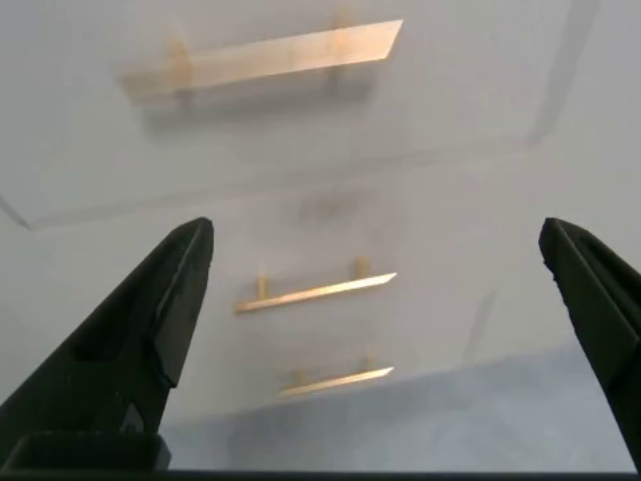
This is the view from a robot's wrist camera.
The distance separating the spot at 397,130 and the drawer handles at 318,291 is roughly 180 mm.
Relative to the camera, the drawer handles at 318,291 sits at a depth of 415 mm.
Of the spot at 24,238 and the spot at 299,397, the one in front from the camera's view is the spot at 24,238.
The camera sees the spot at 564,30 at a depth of 260 mm.
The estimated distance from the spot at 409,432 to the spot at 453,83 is 631 mm.
